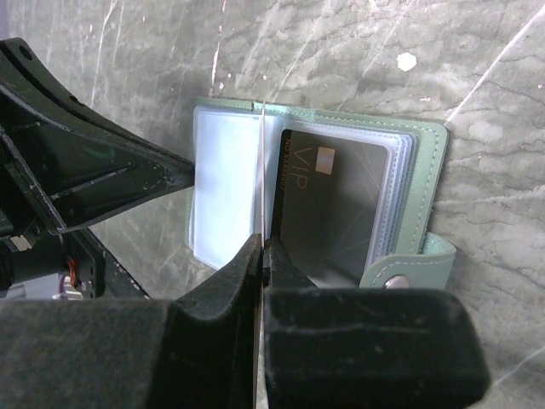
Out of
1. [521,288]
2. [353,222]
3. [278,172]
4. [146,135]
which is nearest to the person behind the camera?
[521,288]

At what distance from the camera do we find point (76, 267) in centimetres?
39.4

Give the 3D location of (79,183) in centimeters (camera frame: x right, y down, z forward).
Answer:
(-11.3, -1.1, 18.9)

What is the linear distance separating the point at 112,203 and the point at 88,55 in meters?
0.203

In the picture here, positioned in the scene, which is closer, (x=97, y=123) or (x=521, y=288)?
(x=521, y=288)

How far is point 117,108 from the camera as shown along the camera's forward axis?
0.966 ft

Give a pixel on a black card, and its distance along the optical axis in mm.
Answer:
(332, 204), 149 mm

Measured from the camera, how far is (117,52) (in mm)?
282

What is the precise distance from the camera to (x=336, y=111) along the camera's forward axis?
152 mm

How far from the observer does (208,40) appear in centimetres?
20.4

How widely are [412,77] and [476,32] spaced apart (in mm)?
24

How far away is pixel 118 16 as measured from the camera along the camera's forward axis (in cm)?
27.3

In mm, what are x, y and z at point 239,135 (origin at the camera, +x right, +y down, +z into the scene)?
(-21, -35, 176)

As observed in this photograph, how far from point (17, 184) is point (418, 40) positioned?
0.201m

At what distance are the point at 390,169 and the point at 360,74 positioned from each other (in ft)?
0.144

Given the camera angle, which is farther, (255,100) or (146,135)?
(146,135)

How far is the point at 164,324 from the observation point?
3.3cm

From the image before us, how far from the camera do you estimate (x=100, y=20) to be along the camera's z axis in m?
0.295
